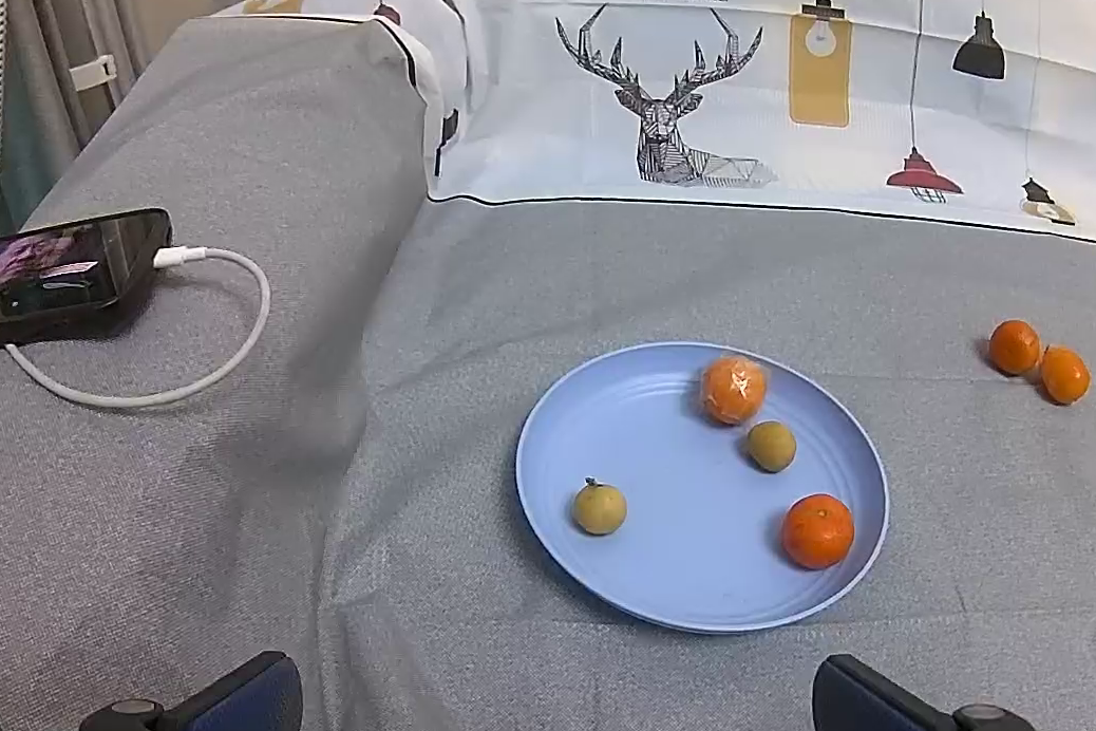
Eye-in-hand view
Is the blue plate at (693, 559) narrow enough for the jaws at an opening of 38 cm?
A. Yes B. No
A

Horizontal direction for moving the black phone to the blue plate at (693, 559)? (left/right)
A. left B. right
B

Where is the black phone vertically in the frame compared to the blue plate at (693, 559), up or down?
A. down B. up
B

